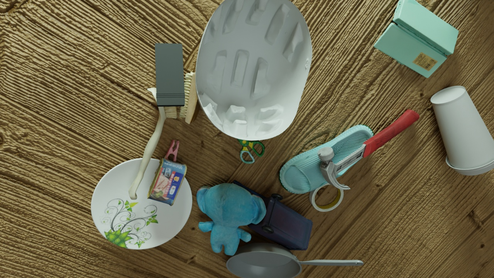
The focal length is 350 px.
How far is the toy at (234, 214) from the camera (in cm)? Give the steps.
Edge pixels: (231, 183), (231, 256)
Physical size across the line of sight ~ 18.1 cm
Size in pixels = 256 - 183 = 73 px
Depth = focal length * physical size / size in pixels = 350 * 18.1 / 73 = 86.8 cm
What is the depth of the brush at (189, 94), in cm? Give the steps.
Edge pixels: (194, 72), (186, 122)
Physical size across the line of sight ~ 11.2 cm
Size in pixels = sqrt((194 - 186)**2 + (122 - 72)**2) = 51 px
Depth = focal length * physical size / size in pixels = 350 * 11.2 / 51 = 76.9 cm
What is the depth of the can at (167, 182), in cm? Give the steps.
Edge pixels: (174, 162), (159, 201)
Physical size across the line of sight ~ 9.7 cm
Size in pixels = sqrt((174 - 159)**2 + (201 - 162)**2) = 42 px
Depth = focal length * physical size / size in pixels = 350 * 9.7 / 42 = 80.8 cm
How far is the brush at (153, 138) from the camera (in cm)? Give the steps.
Edge pixels: (157, 89), (135, 199)
Physical size across the line of sight ~ 24.7 cm
Size in pixels = sqrt((157 - 135)**2 + (199 - 89)**2) = 112 px
Depth = focal length * physical size / size in pixels = 350 * 24.7 / 112 = 77.2 cm
